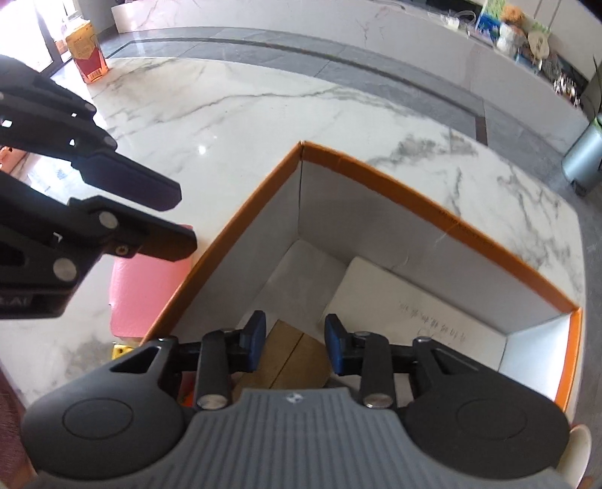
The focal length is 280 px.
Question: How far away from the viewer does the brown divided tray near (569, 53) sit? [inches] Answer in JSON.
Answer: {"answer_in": null}

Question: distance camera the spot at (217, 285)
[inches] Answer in JSON.
Answer: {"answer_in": 5.5}

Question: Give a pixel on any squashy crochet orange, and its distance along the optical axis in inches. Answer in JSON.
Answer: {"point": null, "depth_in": null}

Question: Find a white flat box. Give the pixel, then the depth in inches. Answer in JSON.
Answer: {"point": [406, 301], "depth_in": 7.6}

